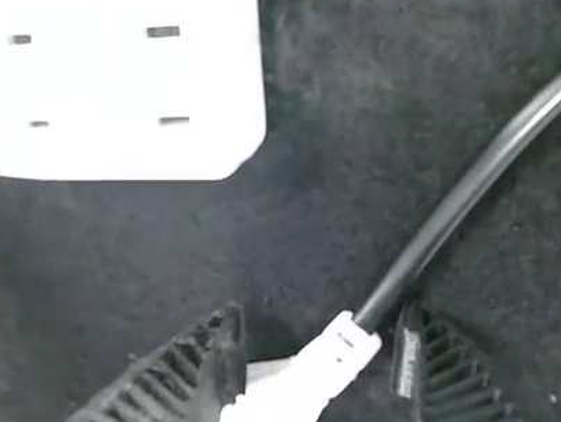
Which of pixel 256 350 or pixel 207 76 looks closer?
pixel 207 76

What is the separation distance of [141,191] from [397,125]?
0.153 feet

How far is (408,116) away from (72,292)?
0.236ft

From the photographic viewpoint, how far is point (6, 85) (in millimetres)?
93

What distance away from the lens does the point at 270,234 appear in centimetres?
11.3

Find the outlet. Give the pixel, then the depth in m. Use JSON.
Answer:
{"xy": [84, 67], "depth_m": 0.088}

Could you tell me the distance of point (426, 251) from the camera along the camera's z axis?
0.109m

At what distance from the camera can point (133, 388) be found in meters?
0.099

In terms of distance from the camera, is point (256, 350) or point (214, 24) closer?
point (214, 24)

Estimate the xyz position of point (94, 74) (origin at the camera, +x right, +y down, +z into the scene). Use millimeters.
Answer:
(-26, -19, 88)

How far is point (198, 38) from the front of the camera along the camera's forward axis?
0.278 ft

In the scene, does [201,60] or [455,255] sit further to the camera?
[455,255]

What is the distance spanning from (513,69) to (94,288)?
0.277 feet

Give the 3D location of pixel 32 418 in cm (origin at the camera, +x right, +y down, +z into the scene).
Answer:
(-5.4, 4.5, 13.6)

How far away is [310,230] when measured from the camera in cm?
11.2

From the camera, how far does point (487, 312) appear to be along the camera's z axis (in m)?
0.112

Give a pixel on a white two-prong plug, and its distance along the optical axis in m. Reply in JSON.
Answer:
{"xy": [288, 407], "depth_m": 0.117}

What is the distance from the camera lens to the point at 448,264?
4.34 inches
